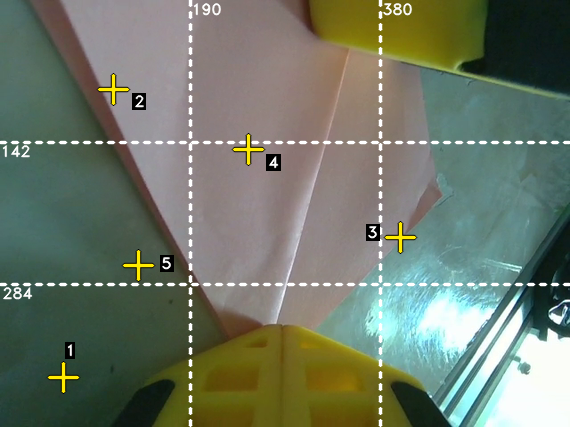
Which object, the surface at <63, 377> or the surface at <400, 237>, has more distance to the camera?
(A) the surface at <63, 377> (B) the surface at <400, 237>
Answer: (B) the surface at <400, 237>
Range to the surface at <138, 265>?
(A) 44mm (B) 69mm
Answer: (B) 69mm
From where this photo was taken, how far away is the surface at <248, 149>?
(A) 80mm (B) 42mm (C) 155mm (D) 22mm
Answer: (A) 80mm
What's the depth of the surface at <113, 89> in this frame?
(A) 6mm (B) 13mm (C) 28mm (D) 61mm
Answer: (D) 61mm
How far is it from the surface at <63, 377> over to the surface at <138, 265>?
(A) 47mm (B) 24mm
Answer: (B) 24mm
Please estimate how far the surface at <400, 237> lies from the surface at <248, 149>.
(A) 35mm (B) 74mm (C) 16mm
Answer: (B) 74mm
